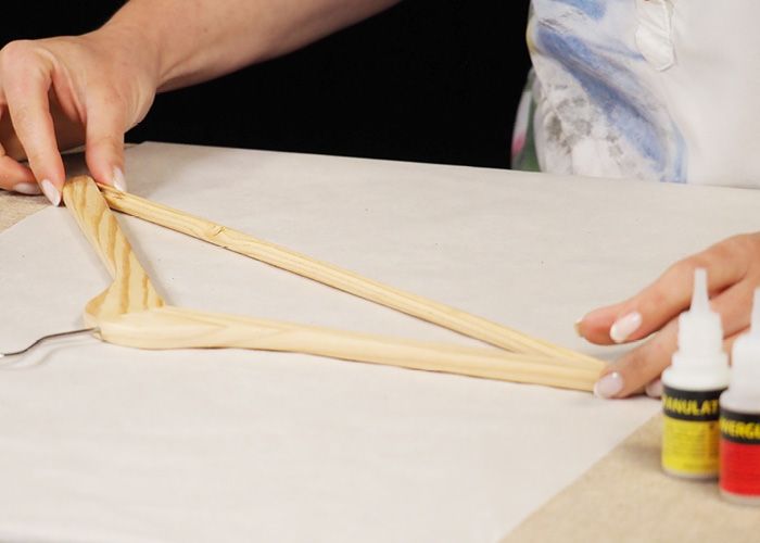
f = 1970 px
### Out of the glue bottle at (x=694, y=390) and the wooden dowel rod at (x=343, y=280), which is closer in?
The glue bottle.

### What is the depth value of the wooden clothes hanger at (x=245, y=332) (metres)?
About 1.27 m.

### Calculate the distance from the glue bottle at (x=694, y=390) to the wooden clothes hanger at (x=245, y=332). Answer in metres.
About 0.33 m.

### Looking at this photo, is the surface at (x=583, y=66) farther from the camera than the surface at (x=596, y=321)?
Yes.

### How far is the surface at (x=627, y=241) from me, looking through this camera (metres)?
About 1.43 m.

